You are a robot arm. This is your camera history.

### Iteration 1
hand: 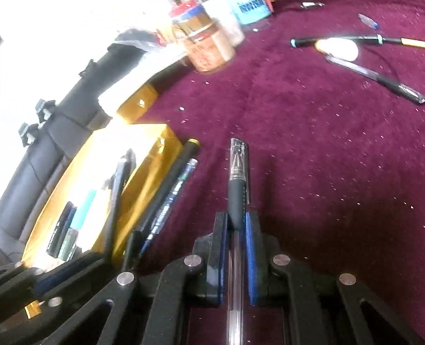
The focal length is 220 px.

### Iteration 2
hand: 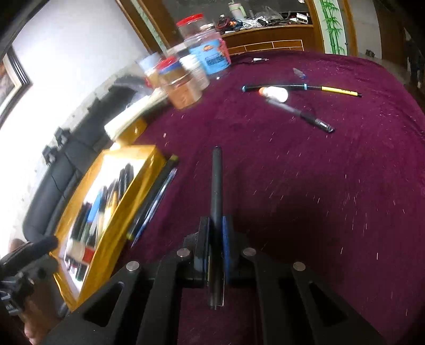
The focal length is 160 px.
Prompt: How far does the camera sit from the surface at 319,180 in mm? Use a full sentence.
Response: Looking through the camera, the surface at 319,180 is about 158 mm away.

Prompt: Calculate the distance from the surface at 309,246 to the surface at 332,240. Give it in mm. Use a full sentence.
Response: As the crow flies, the surface at 309,246 to the surface at 332,240 is 25 mm.

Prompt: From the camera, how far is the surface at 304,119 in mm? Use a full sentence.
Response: Relative to the camera, the surface at 304,119 sits at a depth of 218 mm.

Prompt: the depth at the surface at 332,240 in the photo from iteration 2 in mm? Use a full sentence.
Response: The distance between the lens and the surface at 332,240 in the photo from iteration 2 is 118 mm.

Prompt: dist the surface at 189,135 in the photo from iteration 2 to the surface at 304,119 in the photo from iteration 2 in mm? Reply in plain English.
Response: Straight-line distance, the surface at 189,135 in the photo from iteration 2 to the surface at 304,119 in the photo from iteration 2: 207 mm.

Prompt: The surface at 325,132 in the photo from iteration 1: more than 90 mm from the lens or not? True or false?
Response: true

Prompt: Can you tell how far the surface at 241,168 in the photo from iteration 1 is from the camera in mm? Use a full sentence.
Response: The depth of the surface at 241,168 in the photo from iteration 1 is 137 mm.

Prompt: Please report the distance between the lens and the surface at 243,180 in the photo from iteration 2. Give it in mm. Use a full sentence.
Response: The range from the camera to the surface at 243,180 in the photo from iteration 2 is 198 mm.

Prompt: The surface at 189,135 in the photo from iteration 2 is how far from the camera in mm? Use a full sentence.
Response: The camera sees the surface at 189,135 in the photo from iteration 2 at a depth of 302 mm.

